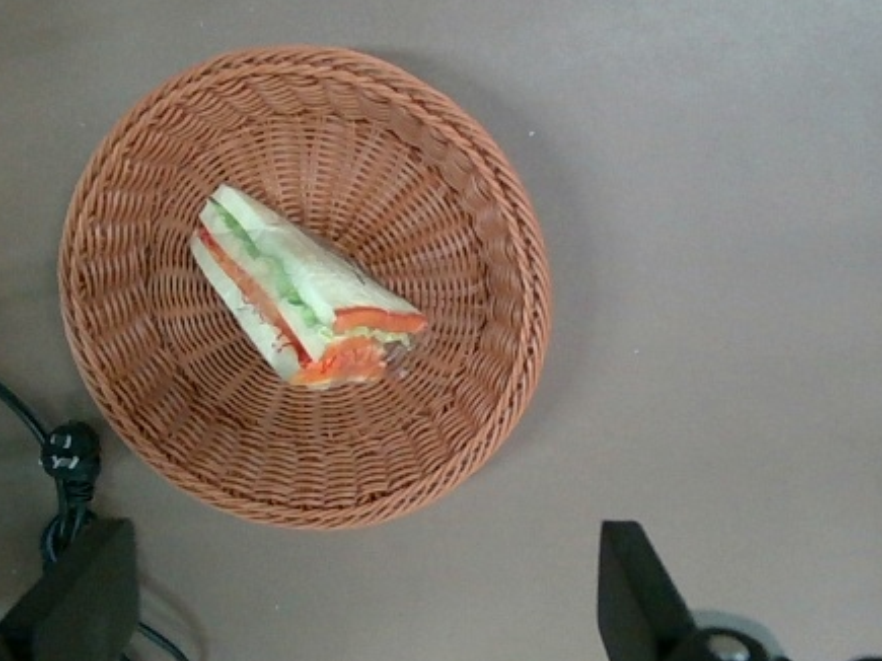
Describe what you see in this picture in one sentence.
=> A wrapped sandwich with lettuce and an orange-red filling lies in a round wicker basket, with a black cable to the left and dark gripper fingers at the bottom edge.
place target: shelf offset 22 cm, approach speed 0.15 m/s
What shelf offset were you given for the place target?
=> 22 cm
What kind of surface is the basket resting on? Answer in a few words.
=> A plain grey surface
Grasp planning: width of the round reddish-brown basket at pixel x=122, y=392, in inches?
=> 11.5
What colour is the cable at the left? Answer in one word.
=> Black
